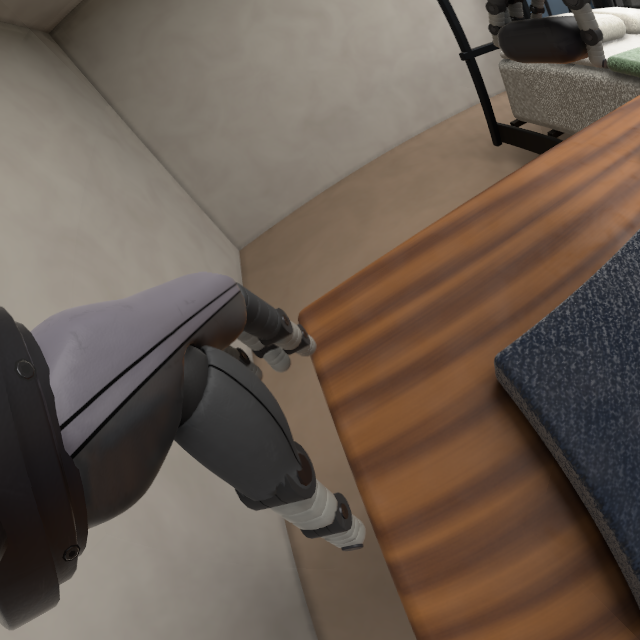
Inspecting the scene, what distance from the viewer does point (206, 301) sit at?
92mm

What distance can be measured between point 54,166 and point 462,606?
1.589 meters

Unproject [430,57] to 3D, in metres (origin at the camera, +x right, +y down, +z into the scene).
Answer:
(0.971, -2.306, 1.987)

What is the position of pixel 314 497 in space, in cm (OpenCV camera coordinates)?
(-0.2, 6.0, 9.6)

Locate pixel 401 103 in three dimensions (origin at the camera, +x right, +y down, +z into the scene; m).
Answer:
(0.707, -1.878, 2.238)

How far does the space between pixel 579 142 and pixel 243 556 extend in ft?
4.003

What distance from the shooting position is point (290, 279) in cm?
198.7

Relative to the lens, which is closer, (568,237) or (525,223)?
(568,237)

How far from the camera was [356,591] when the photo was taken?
28.97 inches

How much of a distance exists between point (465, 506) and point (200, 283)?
212mm

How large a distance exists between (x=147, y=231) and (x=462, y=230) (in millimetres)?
1498

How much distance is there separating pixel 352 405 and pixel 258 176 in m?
2.505

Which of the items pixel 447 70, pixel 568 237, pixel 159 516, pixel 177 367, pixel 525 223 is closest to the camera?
pixel 177 367

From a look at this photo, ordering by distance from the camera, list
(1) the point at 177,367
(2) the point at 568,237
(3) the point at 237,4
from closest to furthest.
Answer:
(1) the point at 177,367
(2) the point at 568,237
(3) the point at 237,4

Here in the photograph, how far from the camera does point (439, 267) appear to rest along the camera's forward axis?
322mm

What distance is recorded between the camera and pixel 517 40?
0.519ft

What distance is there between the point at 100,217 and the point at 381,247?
141.5 centimetres

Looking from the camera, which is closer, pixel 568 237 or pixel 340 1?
pixel 568 237

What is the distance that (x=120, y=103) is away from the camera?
1662mm

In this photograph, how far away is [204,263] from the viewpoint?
1846mm

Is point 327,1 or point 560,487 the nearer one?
point 560,487

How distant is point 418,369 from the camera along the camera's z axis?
0.869 feet

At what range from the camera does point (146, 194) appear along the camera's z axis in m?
1.569
